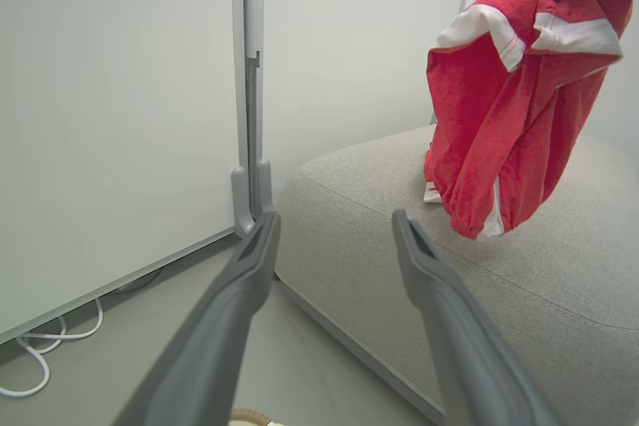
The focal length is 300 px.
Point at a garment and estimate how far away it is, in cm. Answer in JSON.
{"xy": [525, 50], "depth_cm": 23.8}
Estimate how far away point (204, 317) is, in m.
0.066
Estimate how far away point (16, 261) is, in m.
0.441
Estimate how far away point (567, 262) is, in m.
0.329
